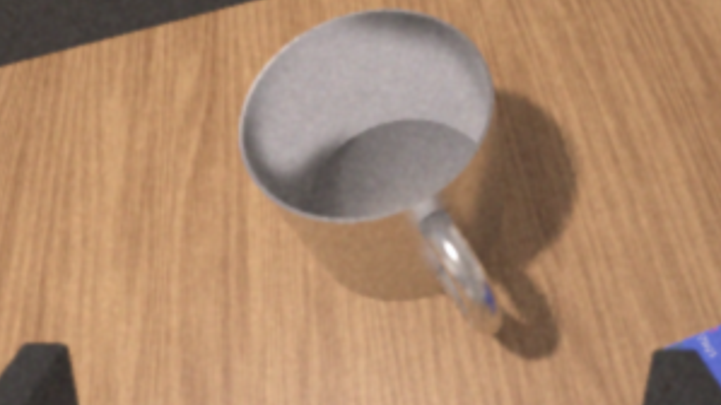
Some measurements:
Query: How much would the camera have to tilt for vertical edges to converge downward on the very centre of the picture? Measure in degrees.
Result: Around 33 degrees.
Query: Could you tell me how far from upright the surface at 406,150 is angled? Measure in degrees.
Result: Around 90 degrees.
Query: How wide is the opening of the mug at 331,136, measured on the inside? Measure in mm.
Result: Around 80 millimetres.
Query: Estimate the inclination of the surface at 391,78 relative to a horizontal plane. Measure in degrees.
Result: Around 88 degrees.
